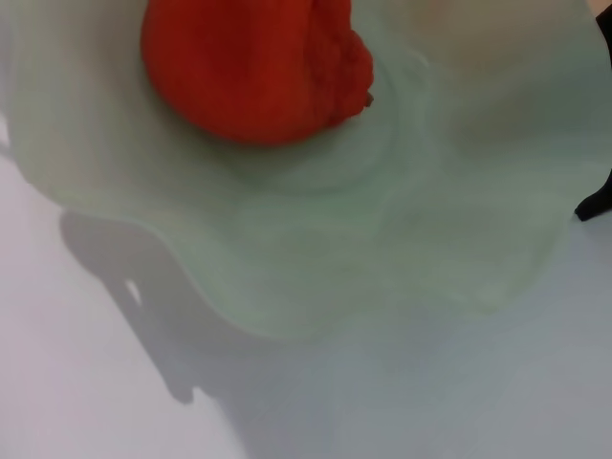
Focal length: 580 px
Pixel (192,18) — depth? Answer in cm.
18.7
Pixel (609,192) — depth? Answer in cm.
24.3
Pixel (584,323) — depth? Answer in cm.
25.1
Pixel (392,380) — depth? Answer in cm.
22.0
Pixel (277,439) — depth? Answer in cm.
20.1
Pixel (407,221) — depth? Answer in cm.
23.6
